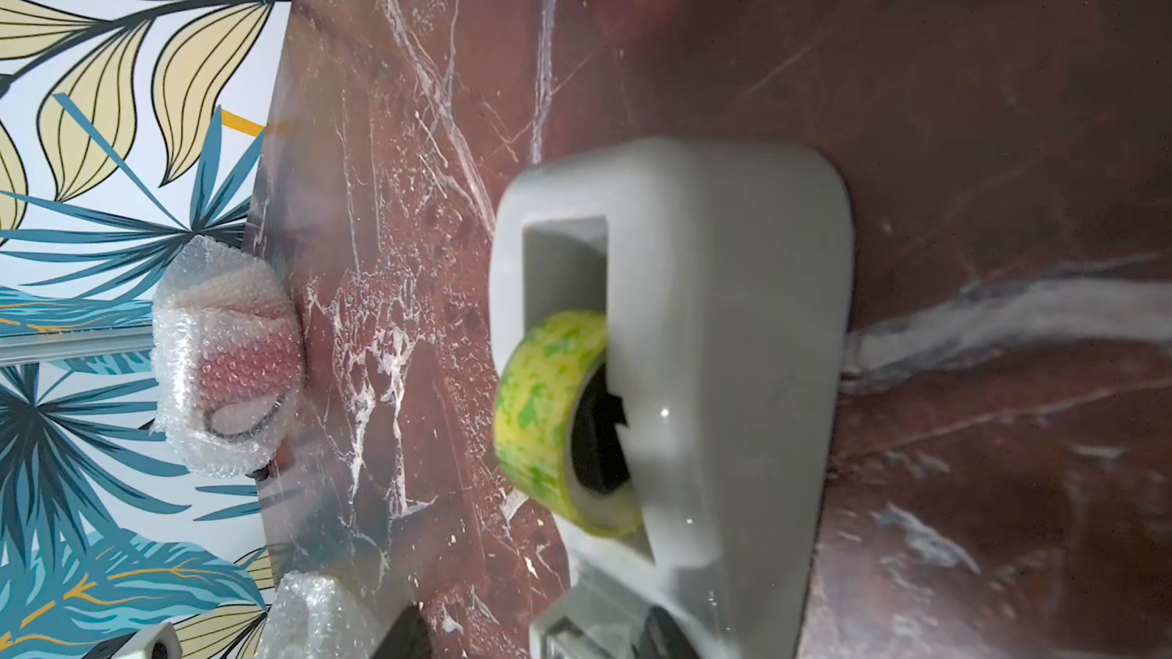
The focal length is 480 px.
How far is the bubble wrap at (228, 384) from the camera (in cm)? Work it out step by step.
Physical size ≈ 19.4 cm
Opposite edges: (228, 246), (228, 476)
Apparent size = 476 - 246 = 230 px
Distance from the camera = focal length · physical size / apparent size = 480 · 19.4 / 230 = 40.5 cm
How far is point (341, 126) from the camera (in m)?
0.30
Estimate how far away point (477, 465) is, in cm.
22.2
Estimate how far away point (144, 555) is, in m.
0.75
